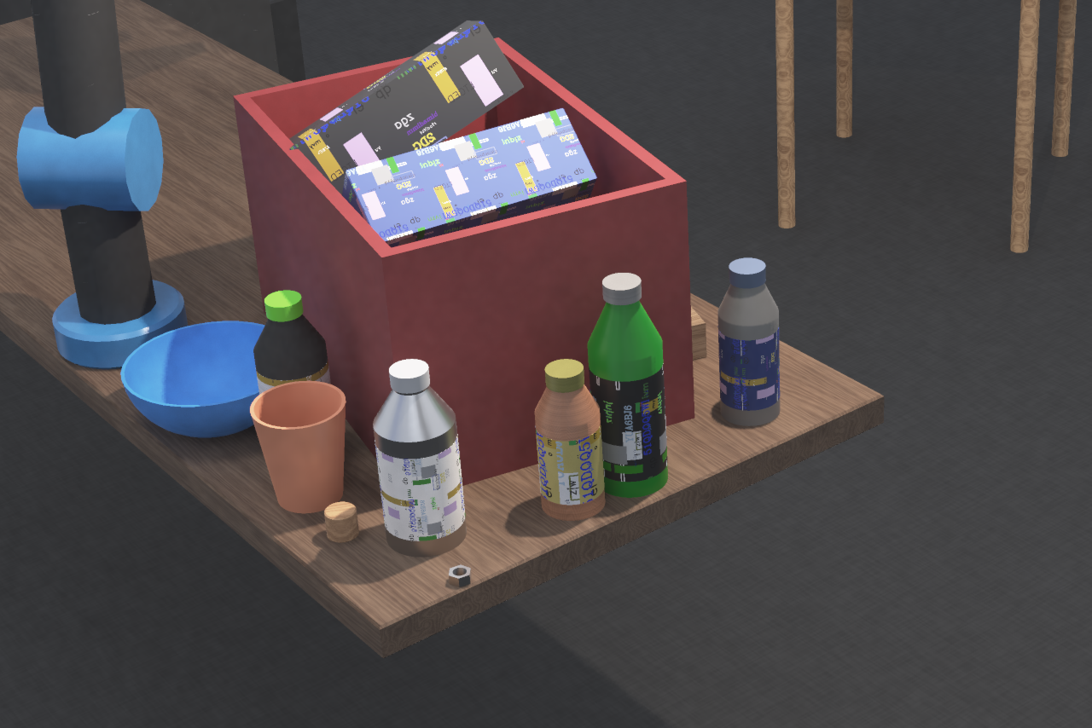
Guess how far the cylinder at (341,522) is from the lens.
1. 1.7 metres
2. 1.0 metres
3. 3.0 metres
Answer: 1. 1.7 metres
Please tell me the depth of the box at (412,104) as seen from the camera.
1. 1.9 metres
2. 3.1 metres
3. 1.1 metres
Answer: 1. 1.9 metres
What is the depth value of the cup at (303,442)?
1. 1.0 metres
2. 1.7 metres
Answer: 2. 1.7 metres
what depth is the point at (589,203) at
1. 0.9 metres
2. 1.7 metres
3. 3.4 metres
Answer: 2. 1.7 metres
